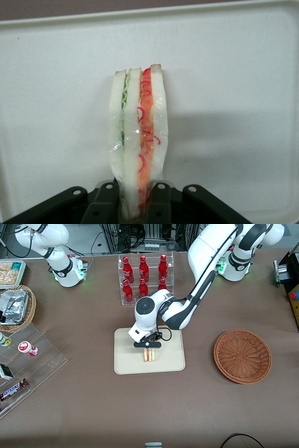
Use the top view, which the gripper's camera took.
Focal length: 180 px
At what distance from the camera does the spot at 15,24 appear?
8 in
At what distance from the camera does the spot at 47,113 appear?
8 in
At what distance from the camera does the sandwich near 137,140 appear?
5 in
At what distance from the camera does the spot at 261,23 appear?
8 in
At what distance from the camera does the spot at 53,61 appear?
8 in
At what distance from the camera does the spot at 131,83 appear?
6 in
